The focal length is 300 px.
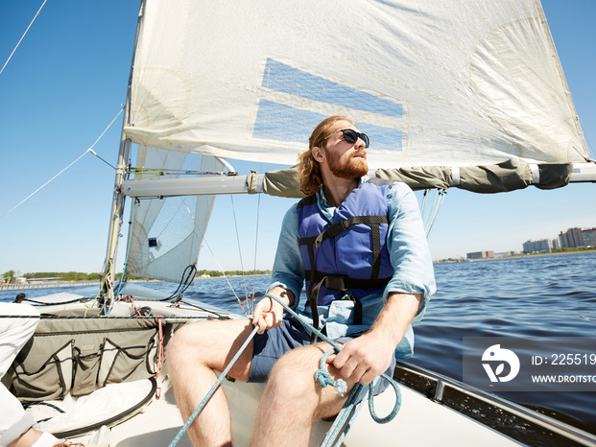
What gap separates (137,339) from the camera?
228 cm

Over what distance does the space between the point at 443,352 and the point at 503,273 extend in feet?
41.7

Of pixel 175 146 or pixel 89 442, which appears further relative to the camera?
pixel 175 146

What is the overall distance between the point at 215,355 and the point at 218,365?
4 cm

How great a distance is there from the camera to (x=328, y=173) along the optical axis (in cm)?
162

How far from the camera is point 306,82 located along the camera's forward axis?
119 inches

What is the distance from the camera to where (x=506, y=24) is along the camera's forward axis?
8.76 feet

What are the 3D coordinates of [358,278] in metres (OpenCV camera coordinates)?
(0.26, 0.23, 1.27)

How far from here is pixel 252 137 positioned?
3.12 m

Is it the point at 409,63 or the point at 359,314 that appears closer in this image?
the point at 359,314

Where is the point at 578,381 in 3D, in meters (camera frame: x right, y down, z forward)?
(2.05, 1.16, 2.14)

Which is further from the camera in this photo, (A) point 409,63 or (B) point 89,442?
(A) point 409,63

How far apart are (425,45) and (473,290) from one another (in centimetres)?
708

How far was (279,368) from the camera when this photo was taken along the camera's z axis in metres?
0.87

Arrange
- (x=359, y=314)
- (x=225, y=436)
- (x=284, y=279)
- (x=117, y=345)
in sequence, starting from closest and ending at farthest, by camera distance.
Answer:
1. (x=225, y=436)
2. (x=359, y=314)
3. (x=284, y=279)
4. (x=117, y=345)

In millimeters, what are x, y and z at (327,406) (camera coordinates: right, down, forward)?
(90, 543, 901)

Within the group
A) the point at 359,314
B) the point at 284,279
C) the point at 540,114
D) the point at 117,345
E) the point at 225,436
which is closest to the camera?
the point at 225,436

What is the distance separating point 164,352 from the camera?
2484 millimetres

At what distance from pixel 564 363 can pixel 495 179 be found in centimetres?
166

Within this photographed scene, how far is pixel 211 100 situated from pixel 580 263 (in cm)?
1993

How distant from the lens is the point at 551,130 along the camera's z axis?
101 inches

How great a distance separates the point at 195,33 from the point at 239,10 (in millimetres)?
478

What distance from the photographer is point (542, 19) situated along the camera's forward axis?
263cm
